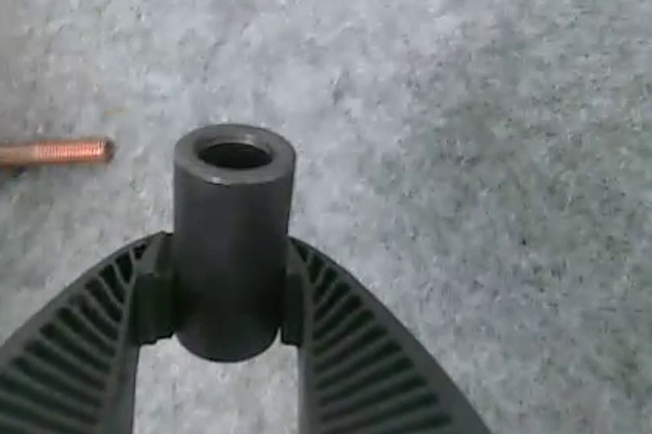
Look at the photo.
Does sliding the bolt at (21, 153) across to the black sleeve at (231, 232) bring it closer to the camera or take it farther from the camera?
closer
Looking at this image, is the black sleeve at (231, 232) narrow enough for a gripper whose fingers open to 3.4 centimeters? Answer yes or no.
yes
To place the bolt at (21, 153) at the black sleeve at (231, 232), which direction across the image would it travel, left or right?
right
